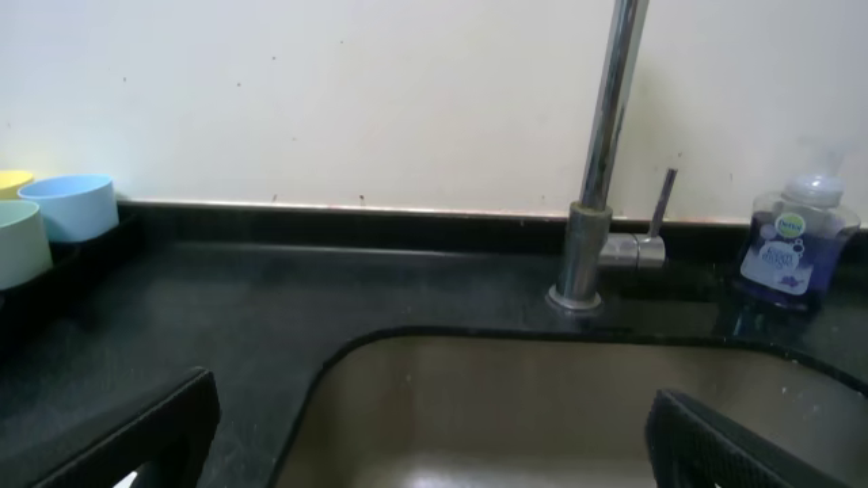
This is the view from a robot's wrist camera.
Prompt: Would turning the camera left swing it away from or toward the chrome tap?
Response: away from

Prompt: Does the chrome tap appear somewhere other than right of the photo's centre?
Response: no

